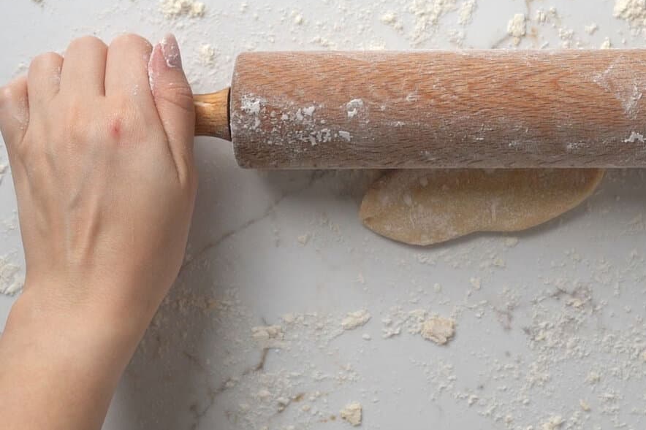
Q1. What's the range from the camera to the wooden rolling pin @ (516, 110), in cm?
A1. About 54.8 cm.

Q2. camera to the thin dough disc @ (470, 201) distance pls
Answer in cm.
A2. The thin dough disc @ (470, 201) sits about 59.5 cm away.

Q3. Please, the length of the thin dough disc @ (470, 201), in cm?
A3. Somewhere around 12.5 cm.

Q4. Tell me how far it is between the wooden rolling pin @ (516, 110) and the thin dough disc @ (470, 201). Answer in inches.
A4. Around 2.7 in.

